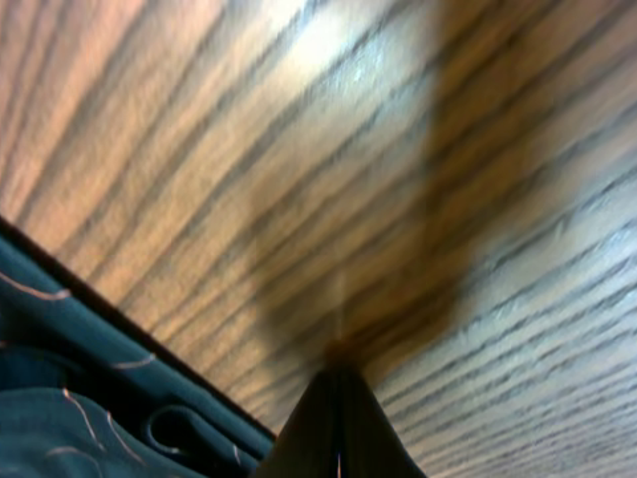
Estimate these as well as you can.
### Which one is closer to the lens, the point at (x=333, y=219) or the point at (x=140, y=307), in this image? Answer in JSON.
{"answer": "point at (x=333, y=219)"}

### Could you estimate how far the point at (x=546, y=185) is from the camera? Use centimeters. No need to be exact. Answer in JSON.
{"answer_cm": 6}

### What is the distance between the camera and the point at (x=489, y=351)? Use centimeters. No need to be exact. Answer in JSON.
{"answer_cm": 8}

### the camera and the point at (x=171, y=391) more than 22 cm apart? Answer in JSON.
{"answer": false}

